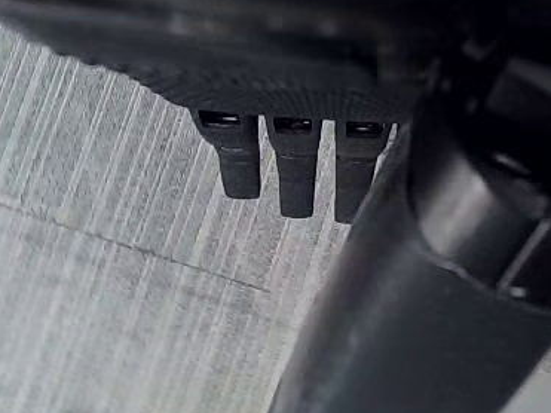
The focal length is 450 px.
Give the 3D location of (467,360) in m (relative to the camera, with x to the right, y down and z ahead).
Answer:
(0.025, 0.020, 0.055)

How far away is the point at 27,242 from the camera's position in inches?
29.78

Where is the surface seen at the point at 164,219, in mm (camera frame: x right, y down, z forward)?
(-161, 20, 707)

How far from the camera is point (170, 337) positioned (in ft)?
2.249

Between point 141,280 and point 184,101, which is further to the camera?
point 141,280

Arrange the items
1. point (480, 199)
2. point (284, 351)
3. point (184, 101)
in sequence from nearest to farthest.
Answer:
1. point (480, 199)
2. point (184, 101)
3. point (284, 351)

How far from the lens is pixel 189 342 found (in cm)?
67.7

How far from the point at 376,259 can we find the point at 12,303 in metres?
0.817

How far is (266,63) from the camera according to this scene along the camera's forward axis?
55 mm

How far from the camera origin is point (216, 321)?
671 millimetres

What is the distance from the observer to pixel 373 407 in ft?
0.217

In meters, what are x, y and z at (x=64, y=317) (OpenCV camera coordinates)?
(-0.308, 0.167, 0.729)

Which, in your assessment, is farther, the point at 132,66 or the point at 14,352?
the point at 14,352

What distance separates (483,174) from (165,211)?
0.687m

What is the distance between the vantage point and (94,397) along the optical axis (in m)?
0.701

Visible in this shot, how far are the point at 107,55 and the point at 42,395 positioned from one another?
79.1 centimetres

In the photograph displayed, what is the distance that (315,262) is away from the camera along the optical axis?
0.645m

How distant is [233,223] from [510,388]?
0.631 m

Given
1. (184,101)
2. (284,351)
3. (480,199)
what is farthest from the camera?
(284,351)

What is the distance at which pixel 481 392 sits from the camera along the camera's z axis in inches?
2.25

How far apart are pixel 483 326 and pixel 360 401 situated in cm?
2.5

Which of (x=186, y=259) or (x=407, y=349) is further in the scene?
(x=186, y=259)

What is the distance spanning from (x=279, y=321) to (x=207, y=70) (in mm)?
617
